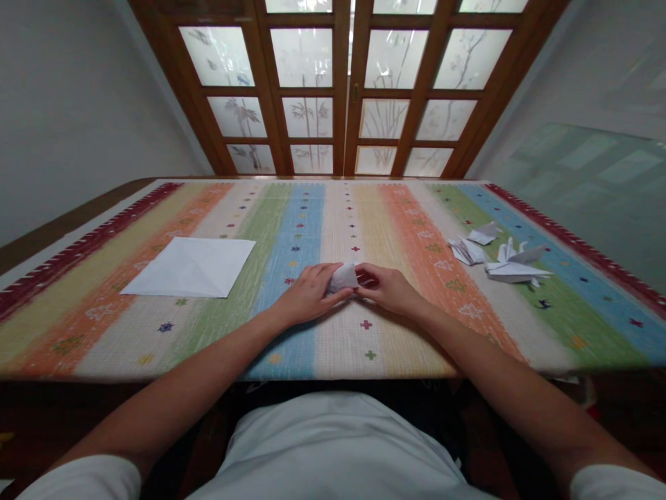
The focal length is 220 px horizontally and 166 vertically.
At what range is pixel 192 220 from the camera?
0.637 metres

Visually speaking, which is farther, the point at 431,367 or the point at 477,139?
the point at 477,139

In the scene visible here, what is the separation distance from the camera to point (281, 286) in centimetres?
44.5

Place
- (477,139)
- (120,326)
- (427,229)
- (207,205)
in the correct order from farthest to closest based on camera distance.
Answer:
(477,139)
(207,205)
(427,229)
(120,326)

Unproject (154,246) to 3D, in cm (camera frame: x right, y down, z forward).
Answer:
(-44.5, -1.1, 53.9)

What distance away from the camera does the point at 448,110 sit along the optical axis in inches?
68.28

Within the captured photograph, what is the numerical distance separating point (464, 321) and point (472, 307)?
0.141 feet

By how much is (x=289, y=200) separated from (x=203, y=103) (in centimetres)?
191.1

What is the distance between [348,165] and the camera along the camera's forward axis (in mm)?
2219

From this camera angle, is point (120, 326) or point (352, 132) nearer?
point (120, 326)

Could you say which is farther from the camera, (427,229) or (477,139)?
(477,139)

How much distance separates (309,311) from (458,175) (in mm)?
2581

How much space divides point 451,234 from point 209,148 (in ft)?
7.834

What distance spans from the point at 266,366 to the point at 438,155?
100.94 inches

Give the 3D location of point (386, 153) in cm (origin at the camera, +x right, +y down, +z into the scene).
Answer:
(51.9, -124.6, 211.8)

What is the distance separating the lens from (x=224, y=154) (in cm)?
210.1

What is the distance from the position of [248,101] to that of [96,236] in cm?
193.5

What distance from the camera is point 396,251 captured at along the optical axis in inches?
20.82

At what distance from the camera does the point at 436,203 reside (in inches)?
28.41

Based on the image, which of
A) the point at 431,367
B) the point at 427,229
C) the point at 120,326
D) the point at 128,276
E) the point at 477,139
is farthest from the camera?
the point at 477,139

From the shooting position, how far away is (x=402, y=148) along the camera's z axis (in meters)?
2.075

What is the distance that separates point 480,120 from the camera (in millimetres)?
1741

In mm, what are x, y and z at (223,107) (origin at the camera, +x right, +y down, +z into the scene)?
(-897, -1545, 1782)
